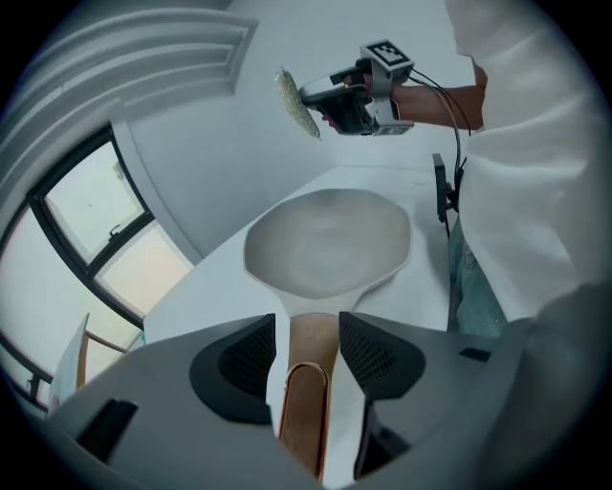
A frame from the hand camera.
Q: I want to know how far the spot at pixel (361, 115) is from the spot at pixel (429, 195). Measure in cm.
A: The distance is about 40.9 cm.
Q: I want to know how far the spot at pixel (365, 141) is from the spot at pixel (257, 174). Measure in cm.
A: The distance is about 110.1 cm.
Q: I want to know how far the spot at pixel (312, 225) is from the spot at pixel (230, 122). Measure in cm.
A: The distance is about 137.2 cm.
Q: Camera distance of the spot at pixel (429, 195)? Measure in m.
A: Roughly 0.406 m.
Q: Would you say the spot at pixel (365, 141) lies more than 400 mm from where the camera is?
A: Yes
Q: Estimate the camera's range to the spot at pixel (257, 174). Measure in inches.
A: Approximately 54.2 in.
